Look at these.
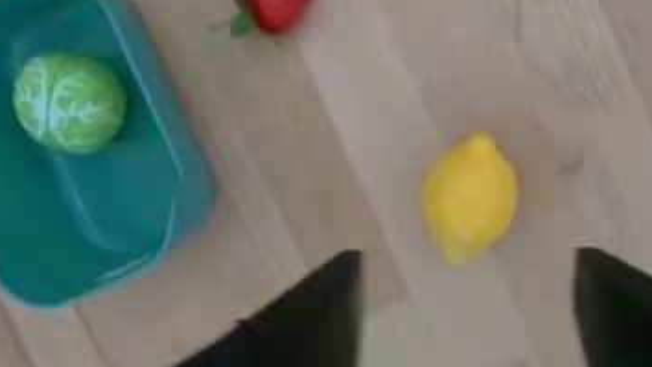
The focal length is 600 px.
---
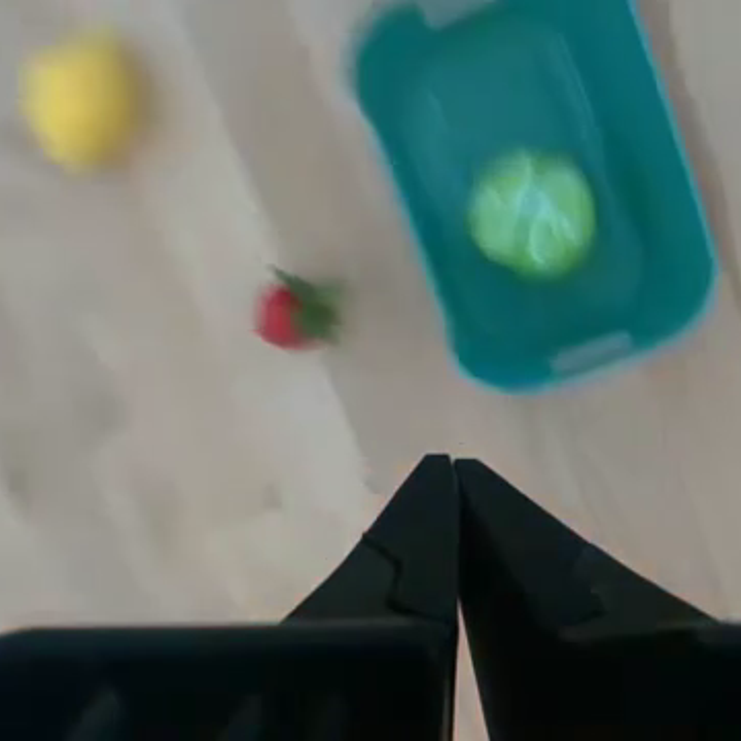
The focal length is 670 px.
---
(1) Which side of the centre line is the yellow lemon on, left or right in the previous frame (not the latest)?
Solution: Right
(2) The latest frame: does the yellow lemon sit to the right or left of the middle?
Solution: Left
